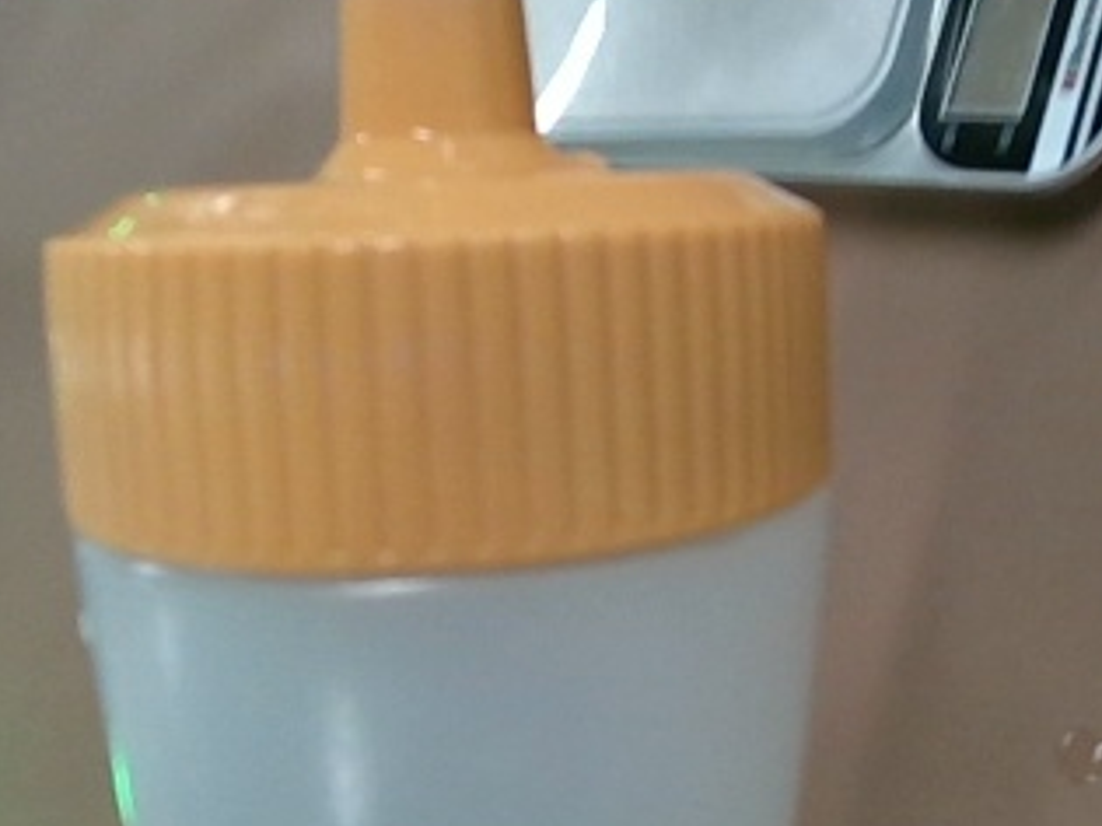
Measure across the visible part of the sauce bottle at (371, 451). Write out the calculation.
Actual size ~ 5.0 cm
Endpoints: (61, 451), (830, 451)
Size in pixels = 830 - 61 = 769 px
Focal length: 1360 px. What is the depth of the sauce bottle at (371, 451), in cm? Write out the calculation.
Distance from the camera = focal length * actual size / size in pixels = 1360 * 5.0 / 769 = 8.8 cm
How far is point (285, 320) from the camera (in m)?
0.075
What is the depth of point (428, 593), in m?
0.078
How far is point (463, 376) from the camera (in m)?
0.076
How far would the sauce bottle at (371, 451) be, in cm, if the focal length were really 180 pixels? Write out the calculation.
Distance from the camera = focal length * actual size / size in pixels = 180 * 5.0 / 769 = 1.2 cm
